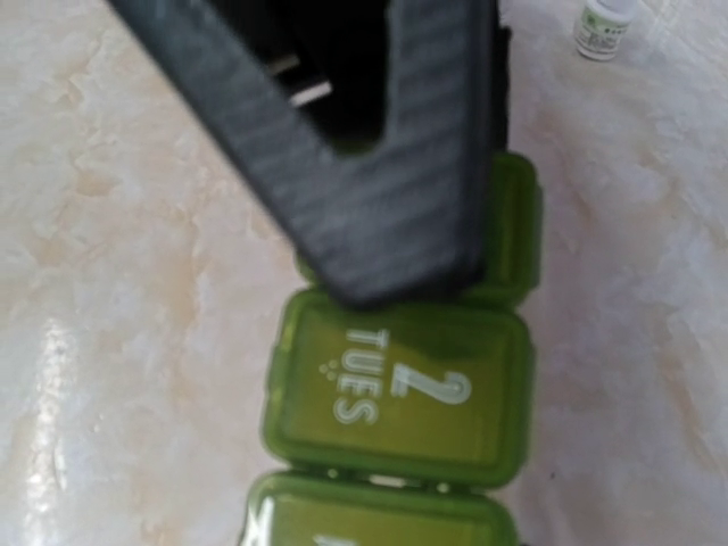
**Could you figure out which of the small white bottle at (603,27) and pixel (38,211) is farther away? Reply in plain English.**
My answer is the small white bottle at (603,27).

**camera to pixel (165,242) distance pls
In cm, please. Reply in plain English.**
Around 22.6 cm.

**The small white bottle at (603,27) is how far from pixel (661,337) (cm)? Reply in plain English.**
I get 18.1 cm.

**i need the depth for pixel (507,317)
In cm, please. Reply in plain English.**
Maybe 9.2 cm.

